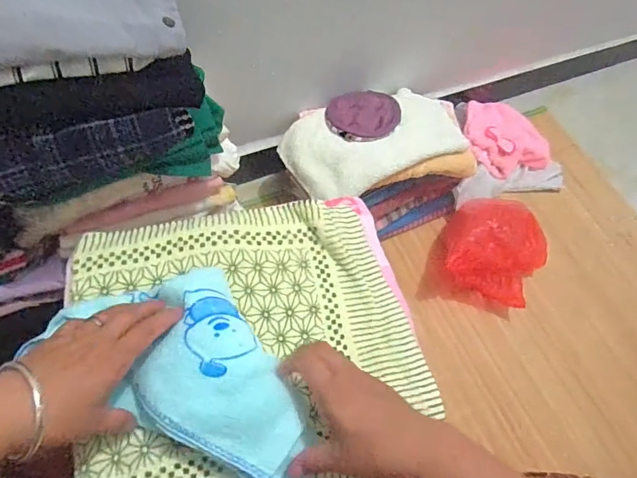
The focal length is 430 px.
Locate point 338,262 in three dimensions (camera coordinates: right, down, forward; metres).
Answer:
(0.025, 0.029, 0.515)

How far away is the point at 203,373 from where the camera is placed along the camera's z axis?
375 mm

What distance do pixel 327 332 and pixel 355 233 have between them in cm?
13.1

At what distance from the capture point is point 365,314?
1.629 ft

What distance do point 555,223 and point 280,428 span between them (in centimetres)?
77.8

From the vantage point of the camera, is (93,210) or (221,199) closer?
(93,210)

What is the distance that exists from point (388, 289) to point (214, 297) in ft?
0.697

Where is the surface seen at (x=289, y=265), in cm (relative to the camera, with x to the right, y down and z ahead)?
(-3.4, 3.2, 49.8)

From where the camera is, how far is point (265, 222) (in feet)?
1.684

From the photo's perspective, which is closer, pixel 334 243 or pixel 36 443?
pixel 36 443

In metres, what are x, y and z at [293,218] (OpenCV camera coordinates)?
(-0.031, -0.026, 0.524)

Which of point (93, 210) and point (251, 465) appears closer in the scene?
point (251, 465)

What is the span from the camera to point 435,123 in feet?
2.658

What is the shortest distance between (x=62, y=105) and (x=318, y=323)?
0.349 m

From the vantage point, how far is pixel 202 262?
47.6 cm

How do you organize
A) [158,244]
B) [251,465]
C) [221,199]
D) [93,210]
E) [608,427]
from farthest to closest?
[608,427] → [221,199] → [93,210] → [158,244] → [251,465]

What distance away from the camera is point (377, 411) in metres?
0.330

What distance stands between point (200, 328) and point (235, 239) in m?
0.130

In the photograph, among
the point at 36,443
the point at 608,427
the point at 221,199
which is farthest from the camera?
the point at 608,427

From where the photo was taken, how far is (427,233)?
916 mm

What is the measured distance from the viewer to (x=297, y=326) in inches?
18.78

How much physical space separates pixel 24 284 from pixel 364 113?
60.9 centimetres

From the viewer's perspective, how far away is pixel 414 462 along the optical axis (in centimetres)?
30.7
